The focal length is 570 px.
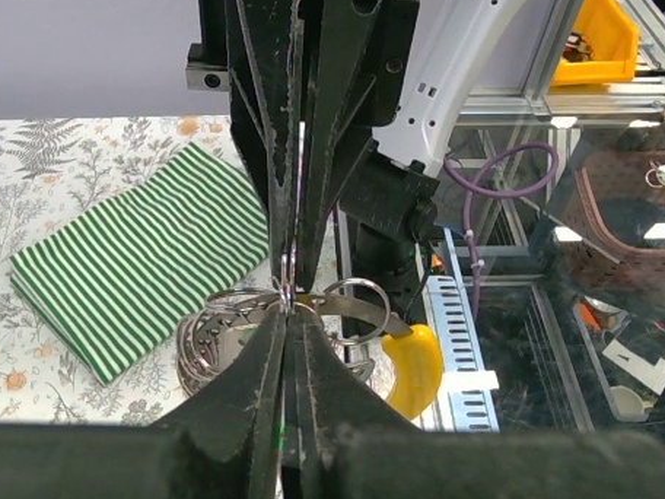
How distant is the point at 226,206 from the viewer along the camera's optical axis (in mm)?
667

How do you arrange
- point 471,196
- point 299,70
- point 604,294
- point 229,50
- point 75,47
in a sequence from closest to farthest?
point 299,70 < point 229,50 < point 604,294 < point 471,196 < point 75,47

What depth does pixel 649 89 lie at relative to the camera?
34.36 inches

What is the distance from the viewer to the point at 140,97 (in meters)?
0.816

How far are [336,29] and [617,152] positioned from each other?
736 millimetres

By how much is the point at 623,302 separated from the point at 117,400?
0.526 meters

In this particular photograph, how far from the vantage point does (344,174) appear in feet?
0.627

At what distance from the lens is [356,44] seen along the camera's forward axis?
0.498 ft

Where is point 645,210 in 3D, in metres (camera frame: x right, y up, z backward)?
(0.378, 0.047, -0.707)

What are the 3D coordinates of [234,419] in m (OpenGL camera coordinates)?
(-0.014, -0.024, -0.078)

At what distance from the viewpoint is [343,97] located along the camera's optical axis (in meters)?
0.153

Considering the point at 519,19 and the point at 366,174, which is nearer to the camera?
the point at 366,174

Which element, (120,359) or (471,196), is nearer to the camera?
(120,359)

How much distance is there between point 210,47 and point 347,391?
150 millimetres

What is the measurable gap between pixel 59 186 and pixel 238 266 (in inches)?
10.71

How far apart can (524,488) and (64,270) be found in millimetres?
628

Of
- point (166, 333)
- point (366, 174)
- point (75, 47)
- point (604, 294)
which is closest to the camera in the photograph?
point (366, 174)

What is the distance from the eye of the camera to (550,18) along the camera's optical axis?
756 mm

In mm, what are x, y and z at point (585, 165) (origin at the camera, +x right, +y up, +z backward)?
(328, 109, -757)

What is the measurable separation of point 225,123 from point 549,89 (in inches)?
18.81

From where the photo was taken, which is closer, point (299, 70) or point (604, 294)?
point (299, 70)

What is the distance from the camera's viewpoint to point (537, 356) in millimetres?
570

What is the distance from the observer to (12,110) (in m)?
0.815
